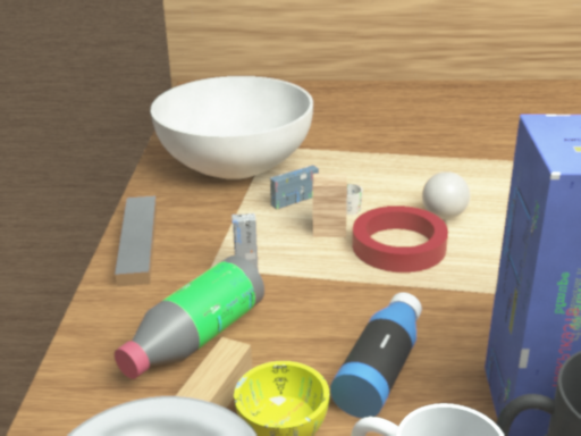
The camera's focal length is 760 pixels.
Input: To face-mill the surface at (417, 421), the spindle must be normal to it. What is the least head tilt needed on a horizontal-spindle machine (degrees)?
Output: 1
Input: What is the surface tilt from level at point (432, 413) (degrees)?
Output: 89
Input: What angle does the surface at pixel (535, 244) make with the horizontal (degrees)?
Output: 89
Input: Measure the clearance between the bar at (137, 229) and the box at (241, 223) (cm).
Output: 9.1
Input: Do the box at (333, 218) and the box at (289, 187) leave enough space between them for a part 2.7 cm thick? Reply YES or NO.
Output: YES
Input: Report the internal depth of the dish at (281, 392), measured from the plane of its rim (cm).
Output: 3.0
